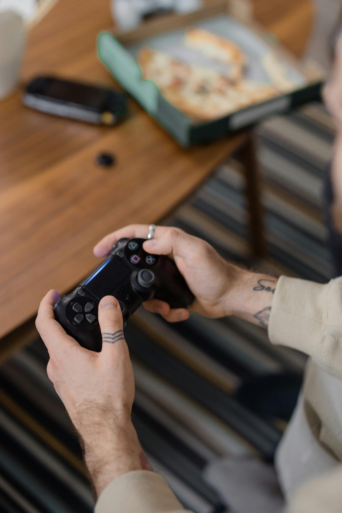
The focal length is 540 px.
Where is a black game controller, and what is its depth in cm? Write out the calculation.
Location: (124, 287)
Edge pixels: (58, 321), (174, 263)
Apparent span = sqrt((174 - 58)^2 + (321 - 263)^2) = 130 px
Real span ≈ 14.1 cm
Distance from the camera = focal length * real span / apparent span = 540 * 14.1 / 130 = 58.6 cm
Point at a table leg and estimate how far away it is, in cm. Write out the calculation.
Location: (254, 196)
Edge pixels: (249, 132), (259, 257)
Apparent span = sqrt((259 - 249)^2 + (257 - 132)^2) = 125 px
Real span ≈ 26.1 cm
Distance from the camera = focal length * real span / apparent span = 540 * 26.1 / 125 = 112.8 cm
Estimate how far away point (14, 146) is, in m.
0.763
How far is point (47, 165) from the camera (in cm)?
75.0
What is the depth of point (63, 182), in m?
0.735
